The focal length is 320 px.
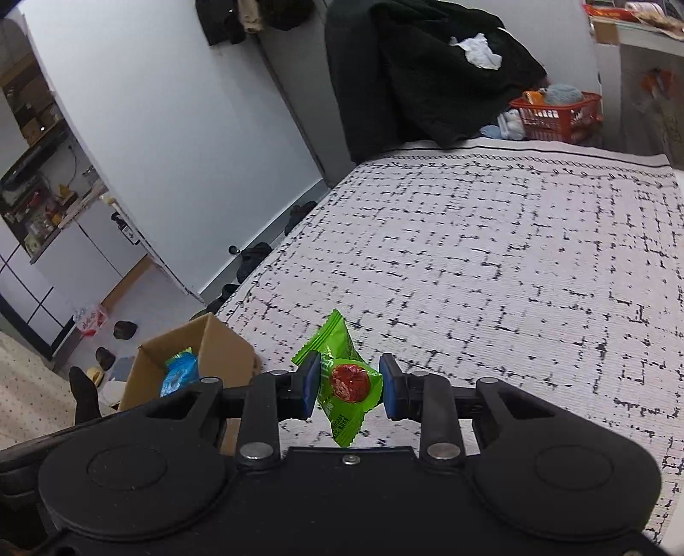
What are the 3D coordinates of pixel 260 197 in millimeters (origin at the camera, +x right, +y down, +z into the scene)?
(-446, -417, 1505)

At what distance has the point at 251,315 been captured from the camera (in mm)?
461

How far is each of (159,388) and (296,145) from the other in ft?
4.86

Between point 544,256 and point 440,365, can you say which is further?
point 544,256

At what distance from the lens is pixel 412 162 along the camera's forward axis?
56.5 cm

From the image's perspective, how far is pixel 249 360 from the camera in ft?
1.15

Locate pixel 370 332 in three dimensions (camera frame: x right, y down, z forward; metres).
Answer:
(0.021, 0.056, 0.348)

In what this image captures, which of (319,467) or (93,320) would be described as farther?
(93,320)

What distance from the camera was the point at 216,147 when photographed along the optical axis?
4.152ft

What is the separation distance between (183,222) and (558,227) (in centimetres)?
137.3

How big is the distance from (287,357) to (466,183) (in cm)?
35.9

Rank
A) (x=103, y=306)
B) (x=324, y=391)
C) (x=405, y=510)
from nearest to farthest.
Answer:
(x=405, y=510)
(x=324, y=391)
(x=103, y=306)

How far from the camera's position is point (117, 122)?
90.7 cm

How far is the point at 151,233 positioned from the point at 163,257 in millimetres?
125

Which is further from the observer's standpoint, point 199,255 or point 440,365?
point 199,255

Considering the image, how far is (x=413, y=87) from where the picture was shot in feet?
1.64

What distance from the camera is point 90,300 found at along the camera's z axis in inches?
74.26

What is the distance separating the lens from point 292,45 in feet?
3.69

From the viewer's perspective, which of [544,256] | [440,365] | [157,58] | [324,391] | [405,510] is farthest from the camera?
[157,58]

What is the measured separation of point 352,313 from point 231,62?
144.4 cm

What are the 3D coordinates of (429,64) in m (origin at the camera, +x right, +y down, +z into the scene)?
(0.151, -0.418, 0.497)

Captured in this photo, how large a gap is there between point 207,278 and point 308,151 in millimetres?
853

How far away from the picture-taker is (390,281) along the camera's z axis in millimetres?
391
